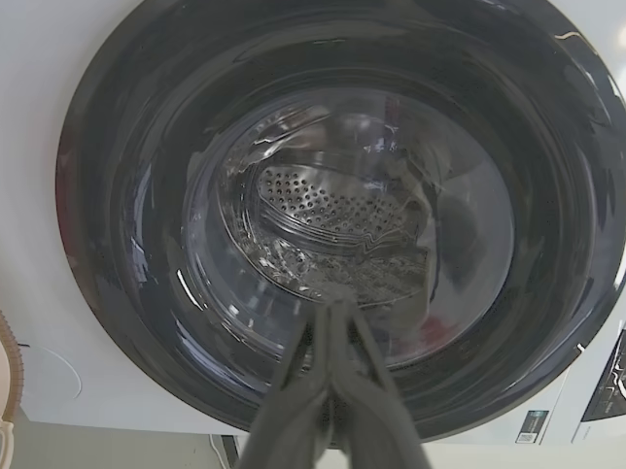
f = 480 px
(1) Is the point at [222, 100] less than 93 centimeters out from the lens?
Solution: yes
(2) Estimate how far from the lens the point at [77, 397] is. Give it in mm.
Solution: In camera coordinates, the point at [77, 397] has a depth of 629 millimeters.
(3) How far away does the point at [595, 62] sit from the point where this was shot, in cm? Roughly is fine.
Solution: In camera coordinates, the point at [595, 62] has a depth of 31 centimeters.
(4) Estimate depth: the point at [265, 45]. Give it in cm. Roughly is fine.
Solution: The point at [265, 45] appears at a camera distance of 34 centimeters.
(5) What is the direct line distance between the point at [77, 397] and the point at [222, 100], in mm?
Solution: Taking depth into account, the point at [77, 397] and the point at [222, 100] are 475 millimeters apart.
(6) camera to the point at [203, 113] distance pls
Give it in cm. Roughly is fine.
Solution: The camera sees the point at [203, 113] at a depth of 38 centimeters.
